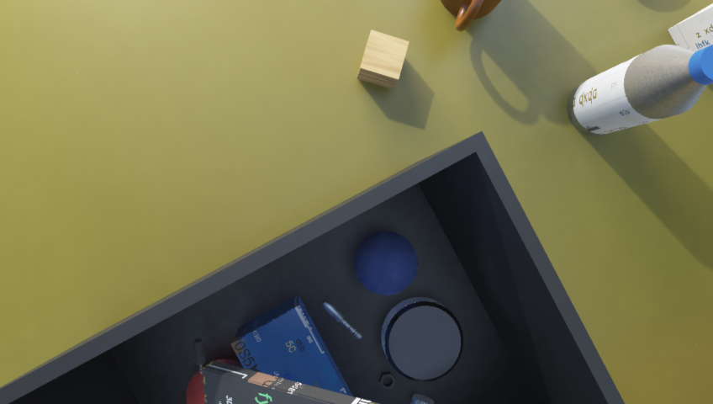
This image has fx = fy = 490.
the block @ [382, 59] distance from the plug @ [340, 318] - 28 centimetres.
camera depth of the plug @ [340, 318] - 54 centimetres.
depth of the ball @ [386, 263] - 48 centimetres.
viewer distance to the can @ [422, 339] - 52 centimetres.
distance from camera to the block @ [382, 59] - 52 centimetres.
